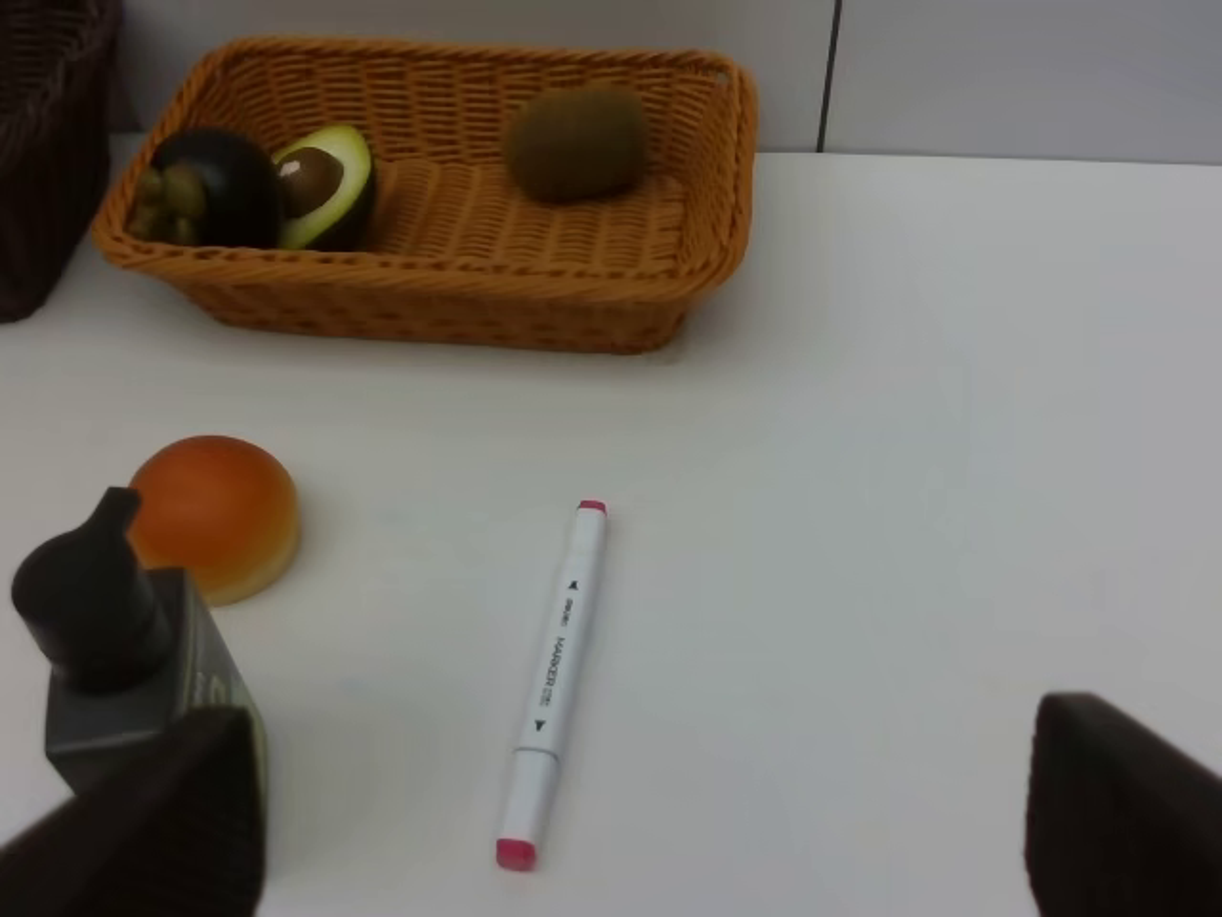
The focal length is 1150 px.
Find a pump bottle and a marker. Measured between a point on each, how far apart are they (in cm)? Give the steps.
Pump bottle: pixel (115, 640), depth ~ 31.0 cm
Marker: pixel (554, 667), depth ~ 42.6 cm
Gap in the image plane ~ 11.6 cm
Depth gap = 42.6 - 31.0 = 11.6 cm
Straight-line distance = sqrt(gap in the image plane**2 + depth gap**2) = sqrt(11.6**2 + 11.6**2) = 16.4 cm
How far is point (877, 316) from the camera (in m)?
0.571
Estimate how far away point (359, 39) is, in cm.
62.6
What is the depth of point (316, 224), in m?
0.561
